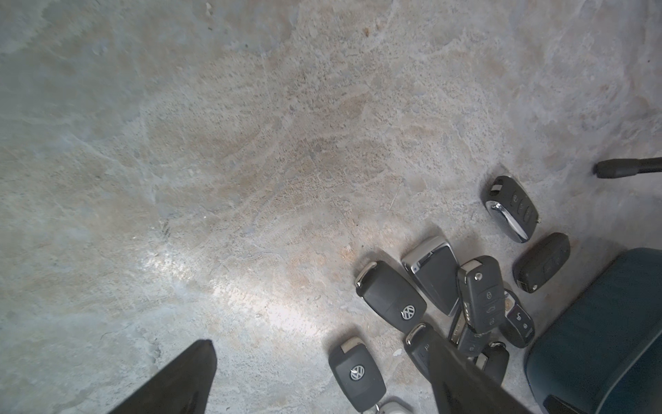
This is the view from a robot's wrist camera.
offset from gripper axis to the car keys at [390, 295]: right: 5 centimetres and down: 4 centimetres
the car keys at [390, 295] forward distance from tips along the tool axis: 7 centimetres
